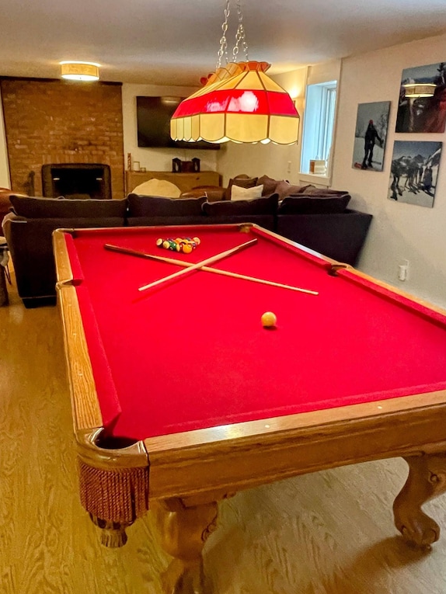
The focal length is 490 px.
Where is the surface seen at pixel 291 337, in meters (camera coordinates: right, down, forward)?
(0.23, 0.14, 1.63)

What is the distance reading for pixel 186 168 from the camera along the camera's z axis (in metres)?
8.88

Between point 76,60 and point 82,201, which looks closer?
point 82,201

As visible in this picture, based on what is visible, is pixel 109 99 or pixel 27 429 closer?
pixel 27 429

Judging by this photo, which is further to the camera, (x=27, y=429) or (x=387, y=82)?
(x=387, y=82)

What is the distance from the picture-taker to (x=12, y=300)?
166 inches

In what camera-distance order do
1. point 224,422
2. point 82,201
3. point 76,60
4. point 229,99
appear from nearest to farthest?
point 224,422 → point 229,99 → point 82,201 → point 76,60

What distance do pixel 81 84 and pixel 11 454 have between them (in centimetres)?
743

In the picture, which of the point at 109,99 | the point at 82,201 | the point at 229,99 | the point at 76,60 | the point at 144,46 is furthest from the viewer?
the point at 109,99

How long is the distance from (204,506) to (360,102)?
478 centimetres

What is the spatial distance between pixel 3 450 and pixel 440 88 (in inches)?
161

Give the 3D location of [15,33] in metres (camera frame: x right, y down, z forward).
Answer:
(-1.85, -2.35, 4.45)

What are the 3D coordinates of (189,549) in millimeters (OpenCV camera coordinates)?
(-96, 717, 1378)

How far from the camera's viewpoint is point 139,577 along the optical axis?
1603mm

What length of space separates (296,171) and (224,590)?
5713 millimetres

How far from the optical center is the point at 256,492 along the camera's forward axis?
2.04 m

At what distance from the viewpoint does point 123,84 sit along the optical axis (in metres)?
8.38

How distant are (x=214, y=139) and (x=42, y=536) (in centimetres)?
171

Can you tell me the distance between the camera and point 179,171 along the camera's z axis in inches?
349

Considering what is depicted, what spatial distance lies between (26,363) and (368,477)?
2104 mm

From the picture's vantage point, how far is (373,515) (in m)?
1.90

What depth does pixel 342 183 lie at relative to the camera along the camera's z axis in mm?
5479

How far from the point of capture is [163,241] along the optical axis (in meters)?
2.96
